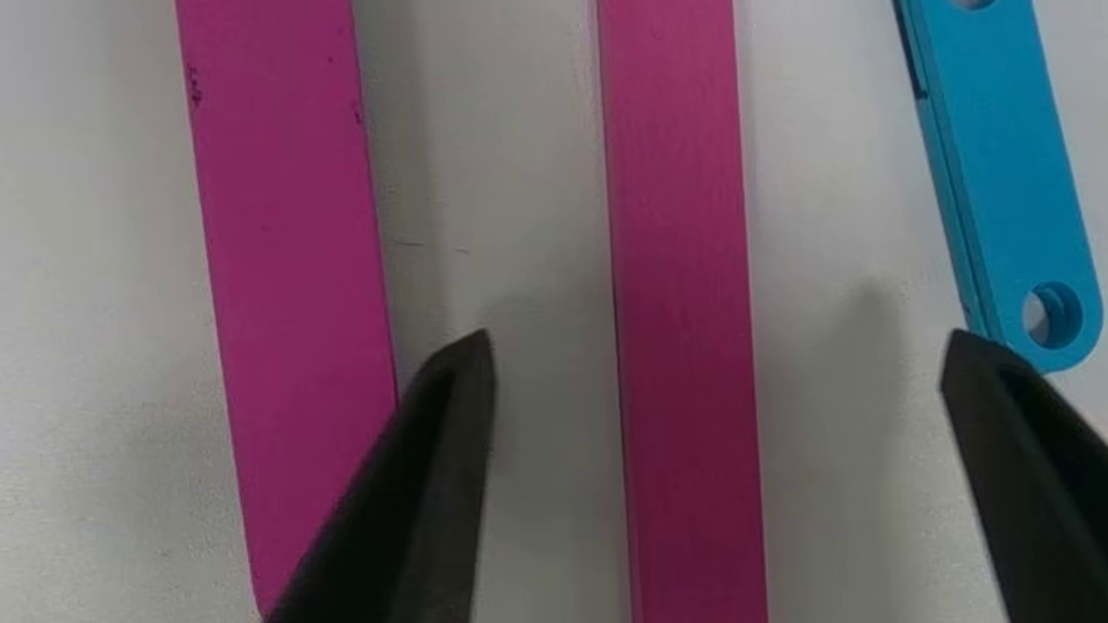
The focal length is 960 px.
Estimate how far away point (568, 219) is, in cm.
13.2
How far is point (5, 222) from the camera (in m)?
0.117
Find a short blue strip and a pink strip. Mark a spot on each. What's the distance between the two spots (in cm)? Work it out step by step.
Short blue strip: pixel (994, 129), depth ~ 13.9 cm
Pink strip: pixel (684, 365), depth ~ 12.9 cm
Offset across the image ~ 5.8 cm
Depth offset = 13.9 - 12.9 = 1.0 cm
Straight-line distance = sqrt(offset across the image**2 + depth offset**2) = sqrt(5.8**2 + 1.0**2) = 5.9 cm
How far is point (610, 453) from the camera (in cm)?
13.4
